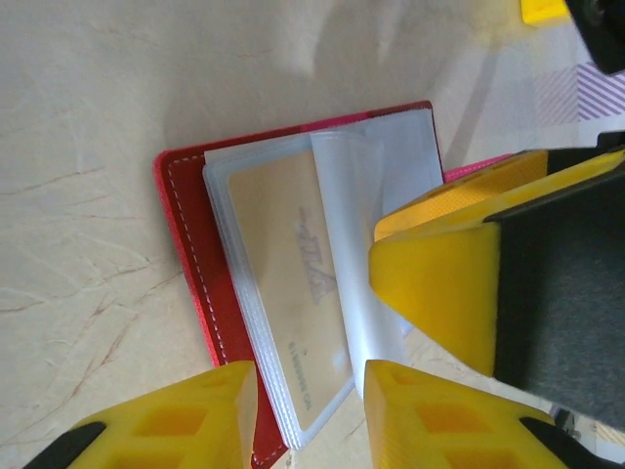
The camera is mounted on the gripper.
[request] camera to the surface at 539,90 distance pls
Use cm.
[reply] 38.8 cm.
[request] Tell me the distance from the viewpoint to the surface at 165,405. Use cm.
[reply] 6.9 cm.
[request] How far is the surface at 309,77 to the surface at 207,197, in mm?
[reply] 69 mm.
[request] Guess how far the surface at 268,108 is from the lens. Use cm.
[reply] 13.0 cm.
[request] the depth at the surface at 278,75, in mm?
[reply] 133 mm.
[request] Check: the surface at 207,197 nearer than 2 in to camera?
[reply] No.
